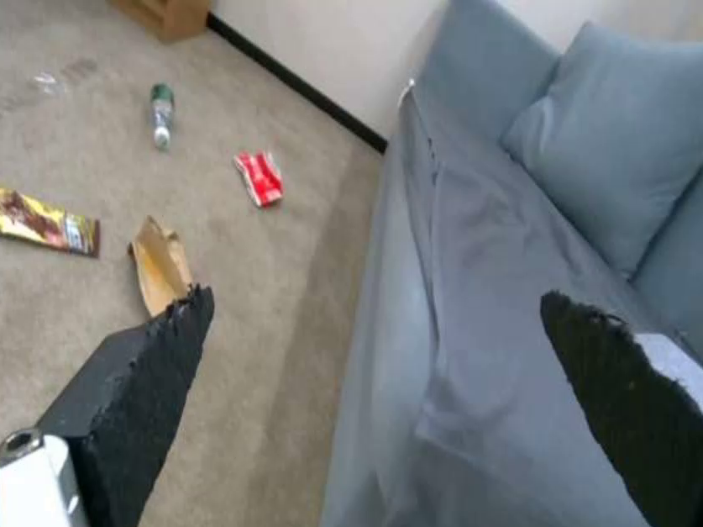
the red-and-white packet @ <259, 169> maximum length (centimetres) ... 14.5
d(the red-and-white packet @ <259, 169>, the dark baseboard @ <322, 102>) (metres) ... 0.772
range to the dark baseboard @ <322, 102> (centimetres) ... 172.1
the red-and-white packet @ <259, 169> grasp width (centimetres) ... 9.4
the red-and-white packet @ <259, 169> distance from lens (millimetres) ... 1058
